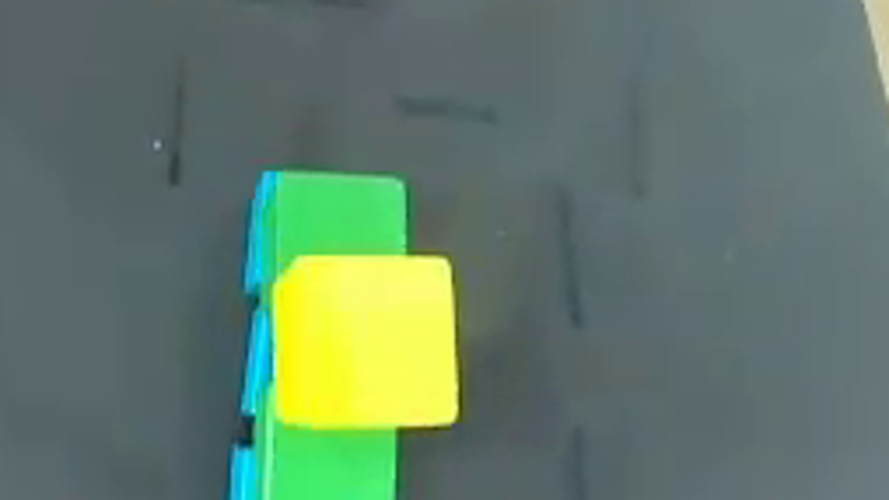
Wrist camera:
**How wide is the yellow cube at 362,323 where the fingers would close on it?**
3.2 centimeters.

